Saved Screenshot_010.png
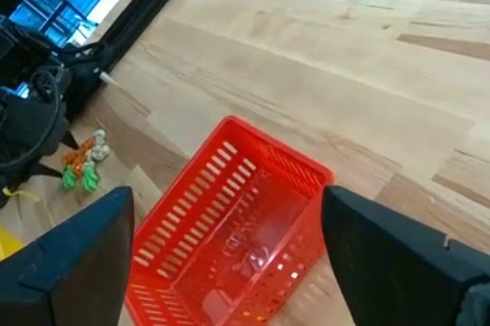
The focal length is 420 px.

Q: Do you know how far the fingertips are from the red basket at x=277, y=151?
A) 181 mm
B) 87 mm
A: A
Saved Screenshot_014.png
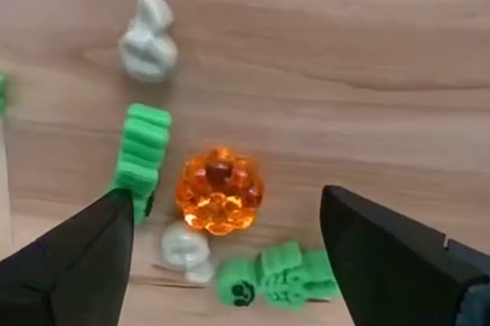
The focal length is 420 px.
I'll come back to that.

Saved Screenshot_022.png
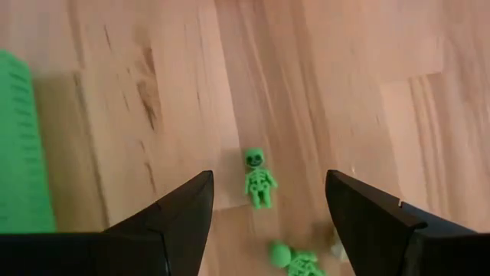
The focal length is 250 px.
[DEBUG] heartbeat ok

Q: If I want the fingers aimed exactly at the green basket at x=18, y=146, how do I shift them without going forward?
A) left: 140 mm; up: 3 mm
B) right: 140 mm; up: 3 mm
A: A
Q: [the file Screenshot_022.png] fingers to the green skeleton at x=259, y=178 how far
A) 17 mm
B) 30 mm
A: B
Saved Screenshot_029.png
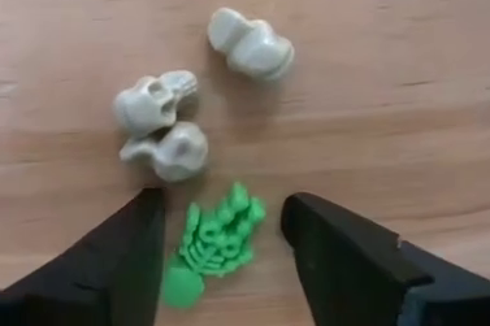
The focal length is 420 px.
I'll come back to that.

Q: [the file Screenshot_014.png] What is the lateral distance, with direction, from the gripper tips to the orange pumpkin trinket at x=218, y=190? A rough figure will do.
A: left: 4 mm
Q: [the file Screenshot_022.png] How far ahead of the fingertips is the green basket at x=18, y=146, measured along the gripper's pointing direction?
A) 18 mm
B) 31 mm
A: B
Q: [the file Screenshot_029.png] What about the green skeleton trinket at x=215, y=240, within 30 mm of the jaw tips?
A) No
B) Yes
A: B
